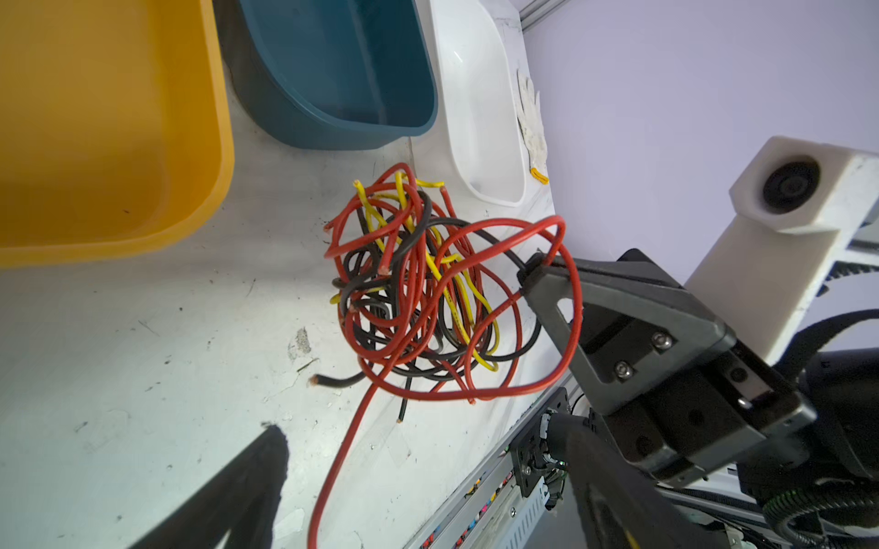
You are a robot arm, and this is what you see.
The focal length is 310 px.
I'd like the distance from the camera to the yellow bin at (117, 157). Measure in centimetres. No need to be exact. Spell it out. Seventeen centimetres
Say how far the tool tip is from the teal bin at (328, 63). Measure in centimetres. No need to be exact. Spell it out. Thirty centimetres
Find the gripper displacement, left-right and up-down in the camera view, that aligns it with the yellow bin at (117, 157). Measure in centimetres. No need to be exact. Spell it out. Left: seventeen centimetres; up: six centimetres
